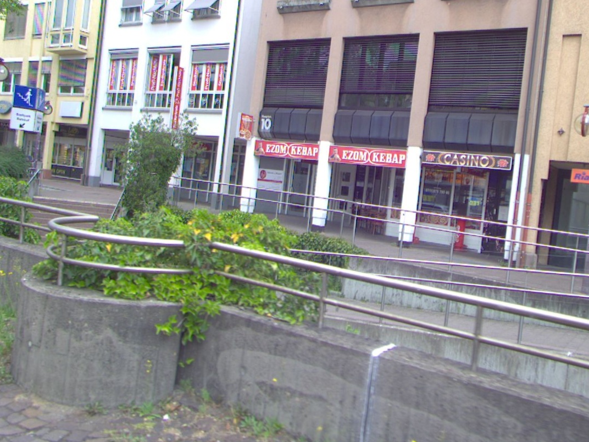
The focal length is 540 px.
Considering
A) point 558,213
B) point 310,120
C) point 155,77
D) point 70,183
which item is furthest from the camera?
point 70,183

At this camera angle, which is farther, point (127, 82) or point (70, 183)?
point (70, 183)

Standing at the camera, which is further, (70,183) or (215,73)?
(70,183)

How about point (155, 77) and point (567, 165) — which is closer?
point (567, 165)

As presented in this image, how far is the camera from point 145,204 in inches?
731

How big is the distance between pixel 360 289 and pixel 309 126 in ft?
23.3

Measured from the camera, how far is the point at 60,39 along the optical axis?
1225 inches

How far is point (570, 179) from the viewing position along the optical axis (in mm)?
15625

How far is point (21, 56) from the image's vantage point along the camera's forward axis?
35.0 meters

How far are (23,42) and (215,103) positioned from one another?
16.8 meters

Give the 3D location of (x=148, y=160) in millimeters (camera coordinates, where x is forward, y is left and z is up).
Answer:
(19738, 5058, 2050)

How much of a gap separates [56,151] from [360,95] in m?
25.8

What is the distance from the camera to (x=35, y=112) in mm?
19808

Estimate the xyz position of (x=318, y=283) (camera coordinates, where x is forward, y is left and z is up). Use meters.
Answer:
(15.36, -0.73, -1.69)

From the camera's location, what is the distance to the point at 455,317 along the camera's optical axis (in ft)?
38.3

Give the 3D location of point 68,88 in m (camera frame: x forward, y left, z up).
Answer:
(33.16, 12.96, 7.41)

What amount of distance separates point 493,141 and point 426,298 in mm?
5195

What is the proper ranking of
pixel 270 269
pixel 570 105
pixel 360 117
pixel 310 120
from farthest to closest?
pixel 310 120
pixel 360 117
pixel 570 105
pixel 270 269

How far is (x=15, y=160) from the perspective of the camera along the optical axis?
62.5ft

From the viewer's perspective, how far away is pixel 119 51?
96.2 ft

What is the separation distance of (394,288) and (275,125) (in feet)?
29.3

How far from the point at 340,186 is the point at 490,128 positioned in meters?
9.82

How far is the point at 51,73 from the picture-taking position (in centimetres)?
3295
